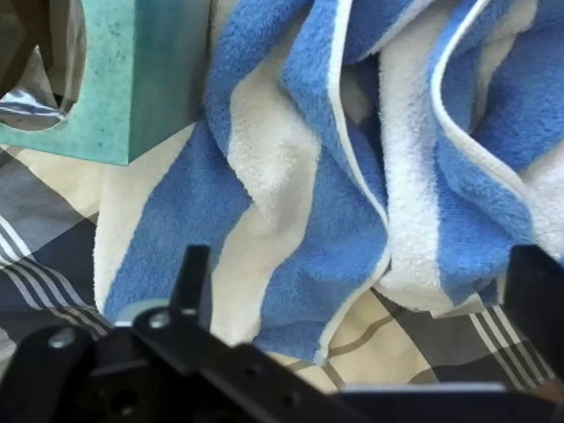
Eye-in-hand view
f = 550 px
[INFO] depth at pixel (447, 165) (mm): 304
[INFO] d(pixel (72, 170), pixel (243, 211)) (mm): 153
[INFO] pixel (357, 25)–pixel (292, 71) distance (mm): 43
